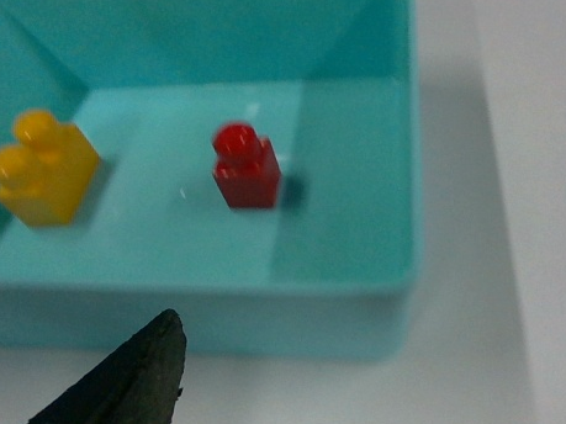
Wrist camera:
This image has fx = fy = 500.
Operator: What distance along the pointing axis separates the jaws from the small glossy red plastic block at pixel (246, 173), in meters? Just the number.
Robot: 0.182
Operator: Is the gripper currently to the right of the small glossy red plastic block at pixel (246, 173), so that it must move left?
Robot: Yes.
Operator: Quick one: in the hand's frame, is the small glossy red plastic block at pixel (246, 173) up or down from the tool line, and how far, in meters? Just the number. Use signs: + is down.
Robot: 0.077
